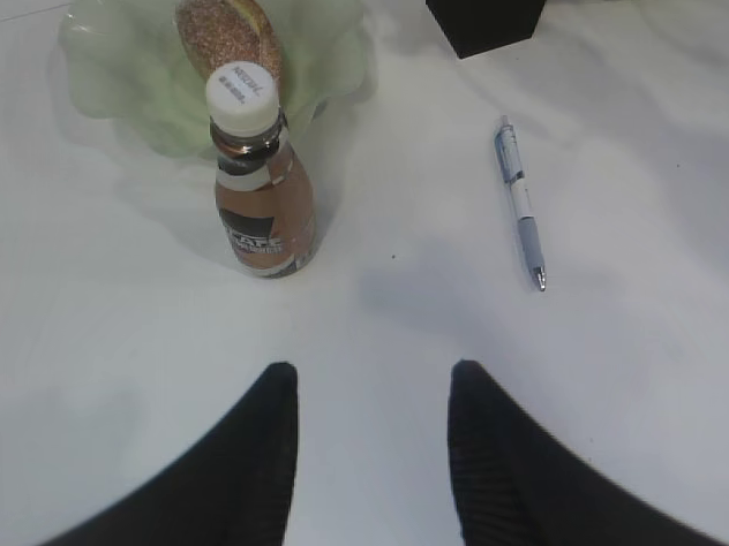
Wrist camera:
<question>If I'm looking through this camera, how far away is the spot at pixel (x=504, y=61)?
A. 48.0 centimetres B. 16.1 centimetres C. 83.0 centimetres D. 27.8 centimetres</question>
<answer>A</answer>
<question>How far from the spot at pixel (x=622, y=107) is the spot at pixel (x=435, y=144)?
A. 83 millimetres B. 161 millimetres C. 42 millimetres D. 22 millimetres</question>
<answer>B</answer>
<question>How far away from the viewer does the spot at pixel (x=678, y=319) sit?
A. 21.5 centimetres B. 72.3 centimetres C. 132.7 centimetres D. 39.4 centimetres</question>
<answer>D</answer>
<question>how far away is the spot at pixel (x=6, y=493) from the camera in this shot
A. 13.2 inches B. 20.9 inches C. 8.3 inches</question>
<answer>A</answer>
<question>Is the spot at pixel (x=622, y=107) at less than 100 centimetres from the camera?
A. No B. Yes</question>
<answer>B</answer>
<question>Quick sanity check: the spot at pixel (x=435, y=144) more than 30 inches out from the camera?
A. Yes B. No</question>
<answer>B</answer>
